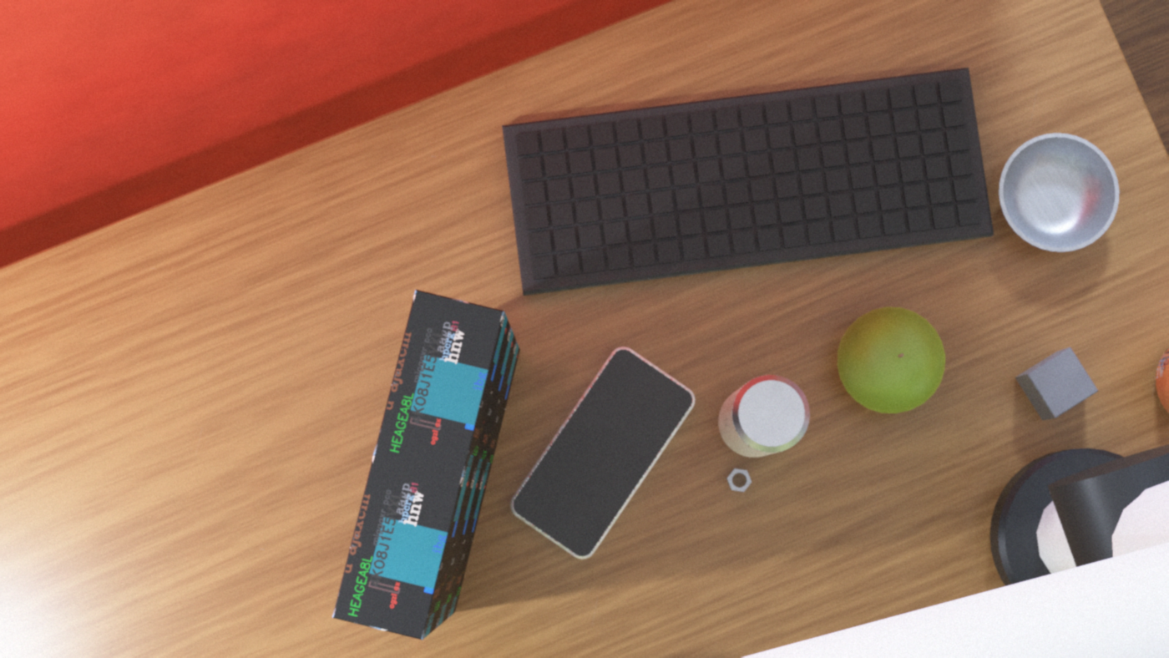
### Depth reading at the bowl located at (1059, 192)? Tell me briefly.
The camera is 1.37 meters from the bowl located at (1059, 192).

### Depth reading at the point at (341, 99)? Tell me briefly.
The camera is 1.55 meters from the point at (341, 99).

### Depth reading at the box located at (429, 468)? Tell me briefly.
The camera is 1.08 meters from the box located at (429, 468).

### Depth reading at the nut located at (745, 485)? Tell me briefly.
The camera is 1.35 meters from the nut located at (745, 485).

### Depth reading at the phone located at (602, 453)? Tell me briefly.
The camera is 1.35 meters from the phone located at (602, 453).

### Depth reading at the point at (160, 99)? Tell me briefly.
The camera is 1.35 meters from the point at (160, 99).

### Which is more close to camera, the point at (517, 290) or the point at (494, 378)? Tell me briefly.
The point at (494, 378) is closer to the camera.

### Check whether the distance from the camera to the point at (583, 336) exceeds 0.71 meters. (Y/N)
Y.

